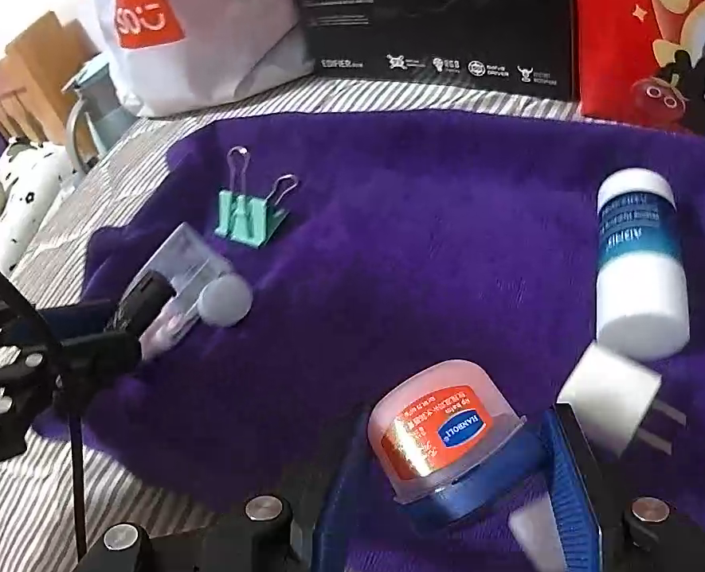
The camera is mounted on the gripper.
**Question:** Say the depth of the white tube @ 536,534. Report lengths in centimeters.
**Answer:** 12 centimeters.

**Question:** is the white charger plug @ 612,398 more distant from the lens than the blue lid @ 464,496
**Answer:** Yes.

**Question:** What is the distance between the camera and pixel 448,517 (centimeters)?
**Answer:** 9 centimeters.

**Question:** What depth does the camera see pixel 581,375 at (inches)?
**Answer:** 6 inches.

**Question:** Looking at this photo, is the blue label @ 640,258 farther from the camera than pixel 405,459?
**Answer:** Yes.

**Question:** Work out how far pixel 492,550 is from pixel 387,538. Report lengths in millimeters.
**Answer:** 38 millimeters.

